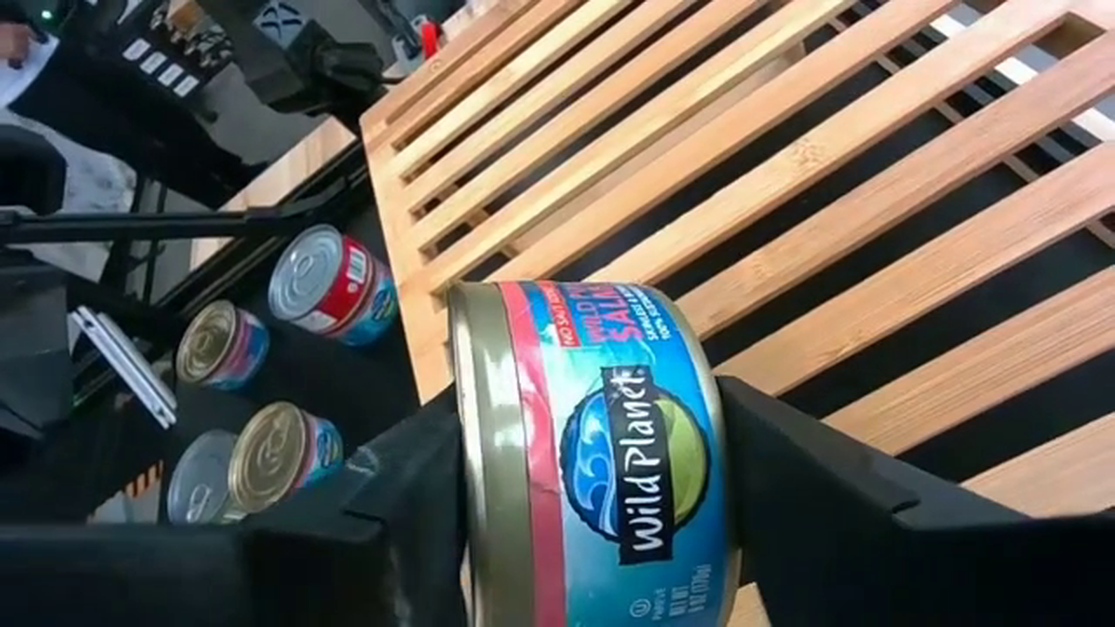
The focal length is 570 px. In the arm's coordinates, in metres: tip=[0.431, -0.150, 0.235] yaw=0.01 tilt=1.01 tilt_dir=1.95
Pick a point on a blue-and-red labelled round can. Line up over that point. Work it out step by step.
Blue-and-red labelled round can: pixel (591, 455)
Spot straight below the gripper: (607, 406)
Offset right in the image ≈ 0.004 m
Offset up in the image ≈ -0.014 m
Image right, in the arm's axes = (cos(yaw), sin(yaw)) = (cos(0.01), sin(0.01)) = (1.000, 0.010)
Image up, in the arm's axes = (-sin(yaw), cos(yaw)) = (-0.010, 1.000)
Move = offset right × image right + offset up × image up = 0.004 × (1.000, 0.010) + (-0.014) × (-0.010, 1.000) = (0.004, -0.014) m
Goal = tip + move = (0.431, -0.150) + (0.004, -0.014) = (0.435, -0.164) m
Distance to move = √(0.004² + (-0.014)²) = 0.015 m
Lined up before the move (within 0.02 m)? 0.015 < 0.02, so yes
